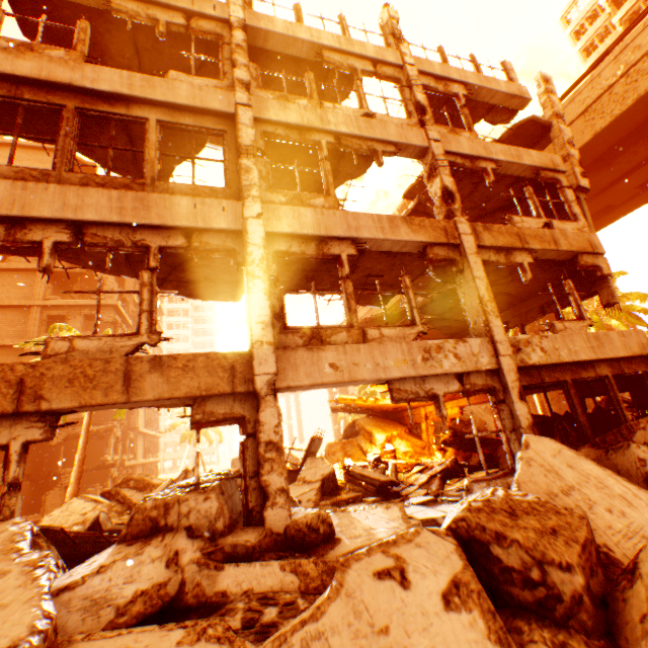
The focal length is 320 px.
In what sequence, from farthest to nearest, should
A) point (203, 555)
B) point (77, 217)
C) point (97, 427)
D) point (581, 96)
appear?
point (97, 427) > point (581, 96) > point (77, 217) > point (203, 555)

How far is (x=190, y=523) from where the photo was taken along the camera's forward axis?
4.27 metres

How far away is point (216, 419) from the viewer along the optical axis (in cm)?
492

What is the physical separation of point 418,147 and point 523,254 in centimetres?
394

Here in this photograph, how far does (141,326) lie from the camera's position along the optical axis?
5062 millimetres

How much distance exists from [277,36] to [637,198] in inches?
1133

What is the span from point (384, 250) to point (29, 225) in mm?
6474

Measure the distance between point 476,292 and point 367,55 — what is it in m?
7.64

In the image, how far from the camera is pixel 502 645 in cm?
248

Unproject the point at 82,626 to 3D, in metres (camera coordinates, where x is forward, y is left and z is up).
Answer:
(3.06, 2.28, -2.85)

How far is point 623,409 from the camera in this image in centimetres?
754

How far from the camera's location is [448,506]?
19.2ft

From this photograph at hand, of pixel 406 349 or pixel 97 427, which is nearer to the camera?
pixel 406 349

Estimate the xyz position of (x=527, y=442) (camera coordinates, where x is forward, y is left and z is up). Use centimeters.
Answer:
(527, -330, -193)

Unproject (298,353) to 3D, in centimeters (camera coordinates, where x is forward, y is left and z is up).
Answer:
(555, 44, -51)

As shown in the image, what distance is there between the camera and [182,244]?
18.8ft

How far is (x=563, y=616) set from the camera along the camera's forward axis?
2.75 meters

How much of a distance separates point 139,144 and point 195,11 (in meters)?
3.55

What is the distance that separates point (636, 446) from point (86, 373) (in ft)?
26.9

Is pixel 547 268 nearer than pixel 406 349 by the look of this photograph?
No

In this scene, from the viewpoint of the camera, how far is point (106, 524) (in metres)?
6.99

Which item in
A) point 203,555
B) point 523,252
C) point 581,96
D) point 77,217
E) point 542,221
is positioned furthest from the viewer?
point 581,96

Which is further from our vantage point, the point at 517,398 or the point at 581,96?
the point at 581,96
